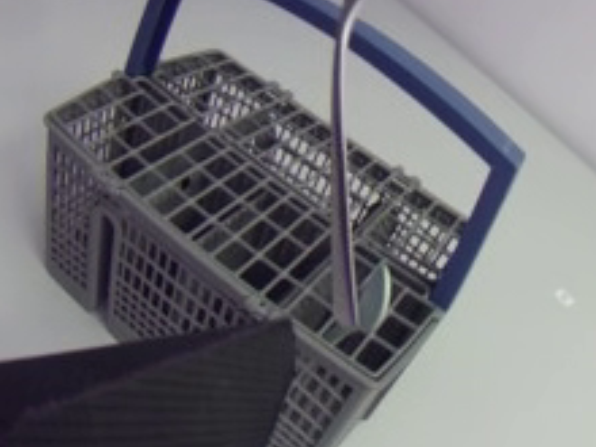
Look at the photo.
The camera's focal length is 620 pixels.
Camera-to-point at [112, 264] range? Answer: The point at [112, 264] sits about 32.5 centimetres away.
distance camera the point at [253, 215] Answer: 30.7 centimetres, roughly.
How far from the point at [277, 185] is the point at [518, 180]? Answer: About 41.7 centimetres.
